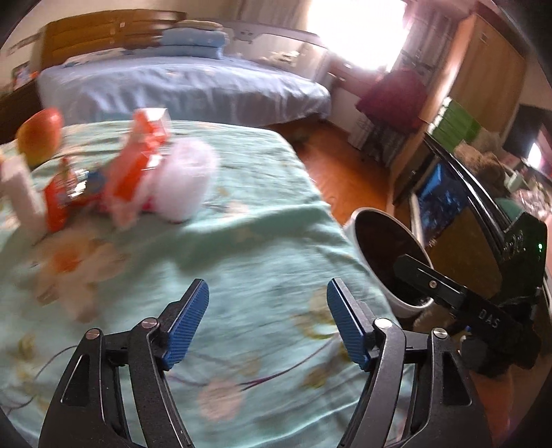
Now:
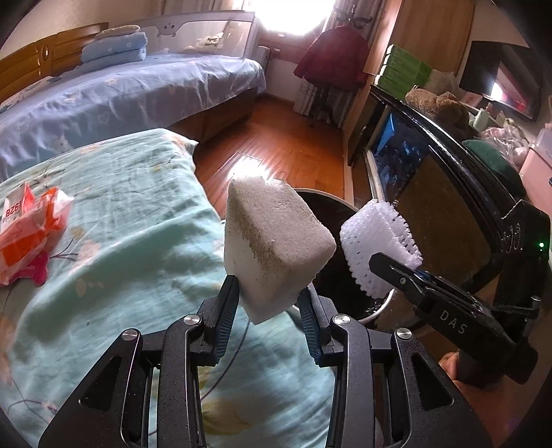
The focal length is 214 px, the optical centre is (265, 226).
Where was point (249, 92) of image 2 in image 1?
[315, 116]
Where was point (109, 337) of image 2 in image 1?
[268, 278]
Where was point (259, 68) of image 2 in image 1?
[327, 95]
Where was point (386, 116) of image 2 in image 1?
[434, 165]
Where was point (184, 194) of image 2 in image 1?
[312, 190]
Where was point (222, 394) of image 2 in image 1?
hidden
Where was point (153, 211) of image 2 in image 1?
[290, 195]
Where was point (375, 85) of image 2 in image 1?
[429, 134]
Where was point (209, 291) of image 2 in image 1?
[345, 258]
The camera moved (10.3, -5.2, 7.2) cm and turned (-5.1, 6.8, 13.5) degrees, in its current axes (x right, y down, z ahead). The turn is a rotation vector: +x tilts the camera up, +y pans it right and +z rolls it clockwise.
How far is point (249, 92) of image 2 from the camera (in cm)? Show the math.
Match in image 1: (315, 116)
Lens distortion: too large to triangulate
Estimated depth ≈ 134.4 cm
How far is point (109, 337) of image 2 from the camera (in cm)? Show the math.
Match in image 1: (268, 278)
Lens distortion: too large to triangulate
Estimated depth ≈ 10.9 cm
